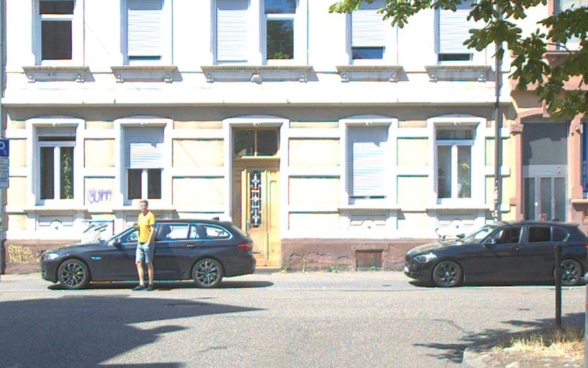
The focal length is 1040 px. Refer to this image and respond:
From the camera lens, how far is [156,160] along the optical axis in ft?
91.5

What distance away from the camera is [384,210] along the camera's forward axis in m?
28.0

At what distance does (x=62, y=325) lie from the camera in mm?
14737

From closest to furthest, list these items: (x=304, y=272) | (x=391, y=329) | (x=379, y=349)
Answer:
(x=379, y=349)
(x=391, y=329)
(x=304, y=272)

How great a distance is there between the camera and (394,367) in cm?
1079

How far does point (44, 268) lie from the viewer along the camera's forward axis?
76.2 ft

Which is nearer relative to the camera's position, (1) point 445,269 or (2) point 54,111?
(1) point 445,269

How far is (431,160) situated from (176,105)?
22.8 ft

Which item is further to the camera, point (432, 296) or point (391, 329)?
point (432, 296)

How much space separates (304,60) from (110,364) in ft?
58.8

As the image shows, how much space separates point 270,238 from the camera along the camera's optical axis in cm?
2808

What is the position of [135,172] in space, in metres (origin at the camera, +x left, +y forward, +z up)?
(4.34, 28.30, 0.30)

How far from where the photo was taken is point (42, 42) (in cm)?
2780

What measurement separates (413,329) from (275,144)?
1945 cm

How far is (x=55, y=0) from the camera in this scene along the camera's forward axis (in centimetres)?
2776

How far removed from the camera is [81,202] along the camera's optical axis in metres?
27.5

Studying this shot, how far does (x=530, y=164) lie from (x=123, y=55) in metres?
11.3

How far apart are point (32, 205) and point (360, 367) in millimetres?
18514

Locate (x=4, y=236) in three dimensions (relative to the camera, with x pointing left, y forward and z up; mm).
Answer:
(7712, 27317, -1343)

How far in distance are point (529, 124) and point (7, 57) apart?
14.1 meters

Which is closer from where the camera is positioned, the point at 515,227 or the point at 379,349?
the point at 379,349

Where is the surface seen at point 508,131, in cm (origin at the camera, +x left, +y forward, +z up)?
(-571, 2822, 132)

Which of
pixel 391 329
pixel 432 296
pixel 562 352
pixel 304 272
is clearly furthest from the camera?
pixel 304 272
